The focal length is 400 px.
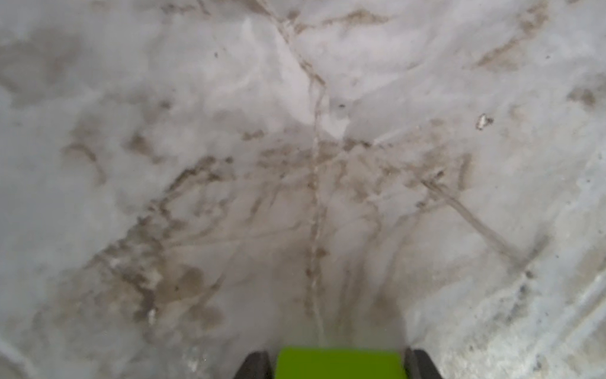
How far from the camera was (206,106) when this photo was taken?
0.098 meters

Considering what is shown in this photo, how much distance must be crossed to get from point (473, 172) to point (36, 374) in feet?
0.381

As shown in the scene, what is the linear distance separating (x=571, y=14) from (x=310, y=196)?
77 millimetres

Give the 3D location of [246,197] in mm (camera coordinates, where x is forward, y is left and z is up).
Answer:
(100, 13, -2)

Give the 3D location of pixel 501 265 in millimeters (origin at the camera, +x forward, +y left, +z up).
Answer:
(99, -50, -18)

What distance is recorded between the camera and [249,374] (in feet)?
0.297

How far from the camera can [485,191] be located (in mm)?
96

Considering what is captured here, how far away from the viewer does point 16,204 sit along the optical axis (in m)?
0.103

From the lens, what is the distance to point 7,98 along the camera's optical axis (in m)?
0.100

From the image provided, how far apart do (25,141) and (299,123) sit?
2.54 inches

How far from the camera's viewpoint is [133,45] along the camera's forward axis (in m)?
0.097

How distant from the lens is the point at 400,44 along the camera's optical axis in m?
0.093

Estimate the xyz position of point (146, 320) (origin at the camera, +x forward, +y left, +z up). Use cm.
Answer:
(10.5, 3.7, -2.9)

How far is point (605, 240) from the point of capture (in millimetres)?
96

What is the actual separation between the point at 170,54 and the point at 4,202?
51mm

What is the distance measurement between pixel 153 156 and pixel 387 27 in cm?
6.3

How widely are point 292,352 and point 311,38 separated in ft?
0.230

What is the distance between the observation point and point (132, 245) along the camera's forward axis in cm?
10.3
